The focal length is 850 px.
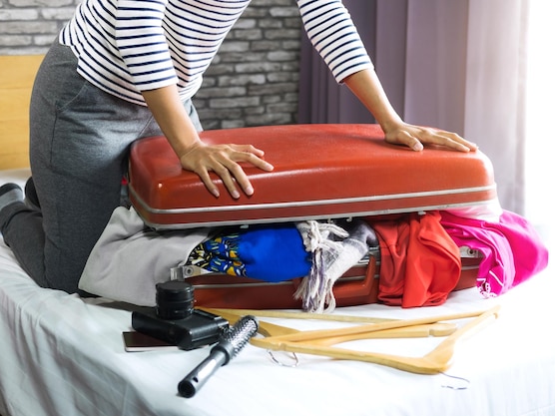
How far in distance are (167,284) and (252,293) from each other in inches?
7.8

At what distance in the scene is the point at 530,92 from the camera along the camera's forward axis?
8.42 ft

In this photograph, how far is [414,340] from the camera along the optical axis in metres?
1.34

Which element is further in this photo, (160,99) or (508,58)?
(508,58)

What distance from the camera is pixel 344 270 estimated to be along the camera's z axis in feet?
4.71

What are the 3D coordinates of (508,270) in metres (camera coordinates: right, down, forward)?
(0.42, 0.11, 1.52)

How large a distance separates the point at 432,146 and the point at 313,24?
13.9 inches

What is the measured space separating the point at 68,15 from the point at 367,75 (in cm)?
183

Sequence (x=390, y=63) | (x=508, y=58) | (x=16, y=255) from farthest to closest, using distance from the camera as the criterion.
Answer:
(x=390, y=63) > (x=508, y=58) > (x=16, y=255)

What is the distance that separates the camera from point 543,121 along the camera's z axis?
2.53 meters

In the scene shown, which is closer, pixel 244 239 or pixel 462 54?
pixel 244 239

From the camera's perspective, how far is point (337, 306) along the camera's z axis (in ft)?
4.95

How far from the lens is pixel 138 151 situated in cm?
159

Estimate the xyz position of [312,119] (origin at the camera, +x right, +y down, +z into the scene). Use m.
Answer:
(0.16, -0.40, 3.76)

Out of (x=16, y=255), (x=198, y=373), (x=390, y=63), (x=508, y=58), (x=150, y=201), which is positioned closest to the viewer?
(x=198, y=373)

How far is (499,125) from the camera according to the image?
267 cm

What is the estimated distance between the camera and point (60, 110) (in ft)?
5.24

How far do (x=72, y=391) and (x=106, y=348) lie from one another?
118 mm

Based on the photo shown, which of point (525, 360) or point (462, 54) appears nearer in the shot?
point (525, 360)

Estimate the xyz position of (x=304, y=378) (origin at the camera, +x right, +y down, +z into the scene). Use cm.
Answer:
(4, 24, 119)

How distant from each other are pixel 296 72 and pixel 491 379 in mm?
2782

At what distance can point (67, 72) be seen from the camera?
1597 mm

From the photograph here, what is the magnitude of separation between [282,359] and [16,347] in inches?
21.9
